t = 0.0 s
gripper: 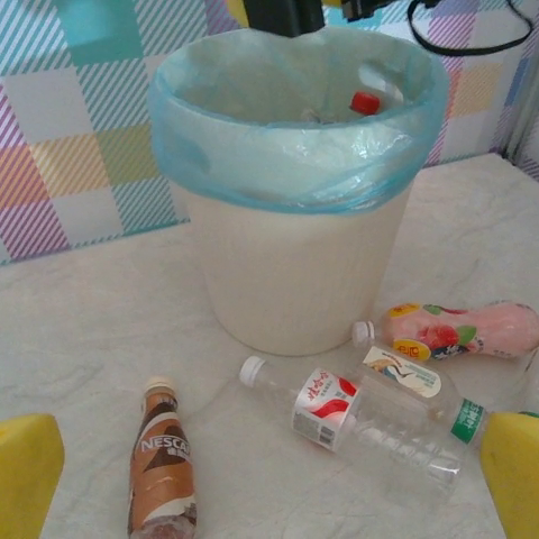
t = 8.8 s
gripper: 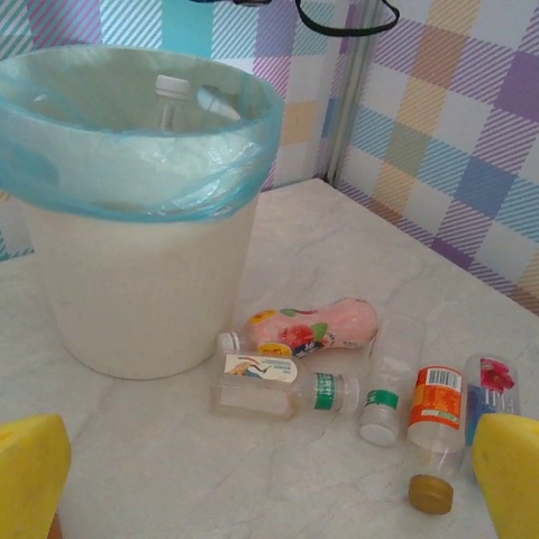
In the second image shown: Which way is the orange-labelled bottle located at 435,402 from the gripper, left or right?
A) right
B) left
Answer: A
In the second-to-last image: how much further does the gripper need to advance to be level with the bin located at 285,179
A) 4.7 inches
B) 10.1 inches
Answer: B
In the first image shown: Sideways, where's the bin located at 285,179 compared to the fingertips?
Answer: Right 0.5 inches
